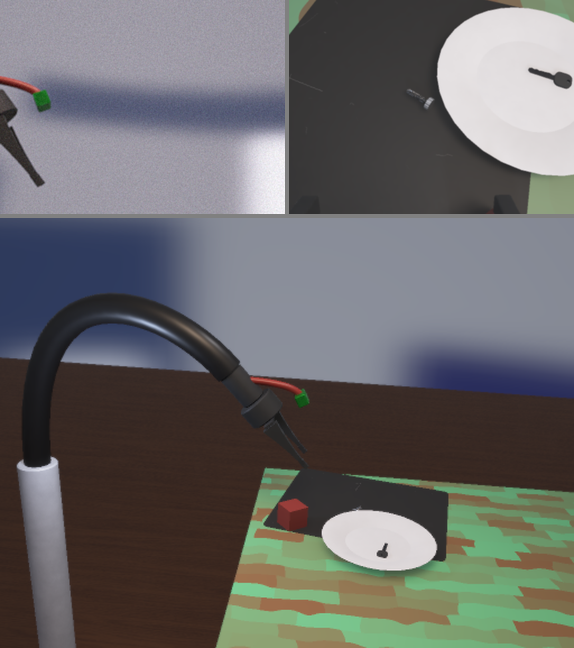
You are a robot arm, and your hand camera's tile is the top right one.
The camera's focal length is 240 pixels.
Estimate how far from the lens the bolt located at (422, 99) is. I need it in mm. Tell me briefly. About 266 mm from the camera.
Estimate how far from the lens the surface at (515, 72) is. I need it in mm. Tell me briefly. About 293 mm from the camera.
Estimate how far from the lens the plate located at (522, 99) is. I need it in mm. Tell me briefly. About 277 mm from the camera.
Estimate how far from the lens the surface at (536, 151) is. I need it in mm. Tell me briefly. About 241 mm from the camera.
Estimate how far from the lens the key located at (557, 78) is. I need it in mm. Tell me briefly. About 287 mm from the camera.
